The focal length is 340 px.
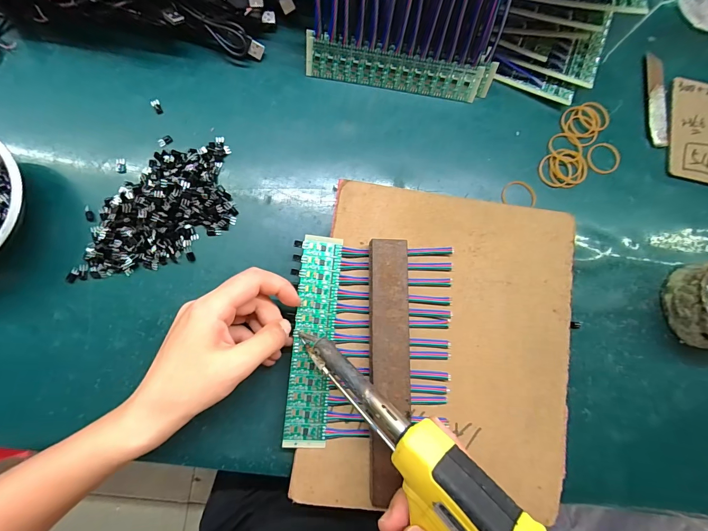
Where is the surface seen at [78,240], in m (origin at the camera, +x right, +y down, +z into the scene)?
(-0.234, -0.021, 0.292)

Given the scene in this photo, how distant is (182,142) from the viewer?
31.3 centimetres

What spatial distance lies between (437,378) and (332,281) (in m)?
0.12

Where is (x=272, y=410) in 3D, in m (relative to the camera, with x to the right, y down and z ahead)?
(-0.067, 0.119, 0.283)

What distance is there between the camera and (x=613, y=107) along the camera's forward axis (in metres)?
0.36

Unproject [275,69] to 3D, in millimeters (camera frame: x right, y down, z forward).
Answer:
(-77, -192, 337)

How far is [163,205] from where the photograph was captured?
28.8 centimetres

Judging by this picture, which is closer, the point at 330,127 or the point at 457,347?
the point at 457,347

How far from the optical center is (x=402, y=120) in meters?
0.34

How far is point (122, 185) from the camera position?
0.992ft

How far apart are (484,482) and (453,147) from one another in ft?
0.92

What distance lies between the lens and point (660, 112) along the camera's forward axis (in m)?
0.36

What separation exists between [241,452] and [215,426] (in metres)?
0.03

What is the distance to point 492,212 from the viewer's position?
313 millimetres

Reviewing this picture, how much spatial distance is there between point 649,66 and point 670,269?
22.4cm

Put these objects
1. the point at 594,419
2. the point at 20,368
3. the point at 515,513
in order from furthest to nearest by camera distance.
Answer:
1. the point at 594,419
2. the point at 20,368
3. the point at 515,513

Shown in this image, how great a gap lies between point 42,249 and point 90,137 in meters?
0.11

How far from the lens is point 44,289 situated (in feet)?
0.95

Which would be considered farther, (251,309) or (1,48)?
(1,48)

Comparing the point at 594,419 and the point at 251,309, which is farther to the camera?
the point at 594,419

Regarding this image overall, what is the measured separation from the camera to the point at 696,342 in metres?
0.32

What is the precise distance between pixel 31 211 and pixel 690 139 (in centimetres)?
65.2

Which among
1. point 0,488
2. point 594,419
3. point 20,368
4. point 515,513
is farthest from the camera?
point 594,419
